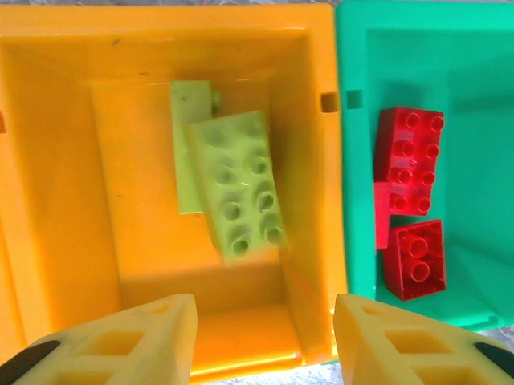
Sideways, where's the green bin seen at [482, 160] compared to the fingertips?
Answer: 12.9 cm right
What forward distance along the gripper's axis separates the fingertips from the green bin seen at [482, 160]?
Answer: 10.9 cm
